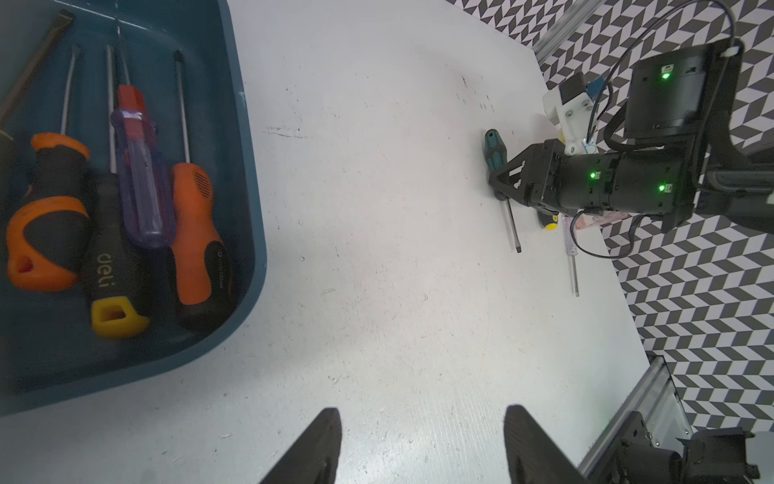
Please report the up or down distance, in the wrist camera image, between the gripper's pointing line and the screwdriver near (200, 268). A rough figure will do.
11mm up.
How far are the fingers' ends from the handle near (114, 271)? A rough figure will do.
166mm.
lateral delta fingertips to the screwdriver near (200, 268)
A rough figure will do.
122mm to the left.
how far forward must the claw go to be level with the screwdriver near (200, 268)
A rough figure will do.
77mm.
